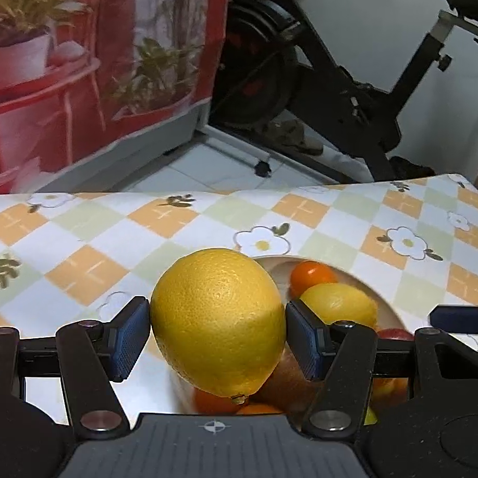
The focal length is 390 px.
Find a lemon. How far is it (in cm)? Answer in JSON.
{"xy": [218, 328], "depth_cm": 12.9}
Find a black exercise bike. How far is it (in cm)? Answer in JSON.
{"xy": [262, 78], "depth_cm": 128.8}
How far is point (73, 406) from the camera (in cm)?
6.4
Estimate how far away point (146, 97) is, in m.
1.053
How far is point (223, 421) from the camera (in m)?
0.061
